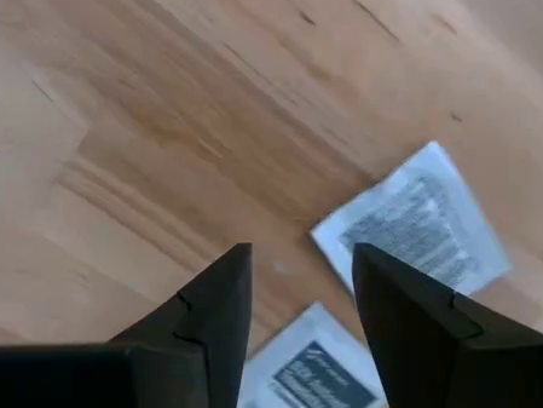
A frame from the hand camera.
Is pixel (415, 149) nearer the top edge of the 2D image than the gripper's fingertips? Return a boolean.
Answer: True.
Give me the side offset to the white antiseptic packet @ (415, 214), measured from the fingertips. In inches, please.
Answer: 1.5 in to the right.
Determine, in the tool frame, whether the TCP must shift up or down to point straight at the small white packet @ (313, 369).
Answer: Down.
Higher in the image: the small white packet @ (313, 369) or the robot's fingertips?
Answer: The robot's fingertips.
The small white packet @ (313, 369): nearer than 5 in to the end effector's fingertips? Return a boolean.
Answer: True
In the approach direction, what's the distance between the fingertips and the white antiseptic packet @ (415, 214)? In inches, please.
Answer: 0.9 in.
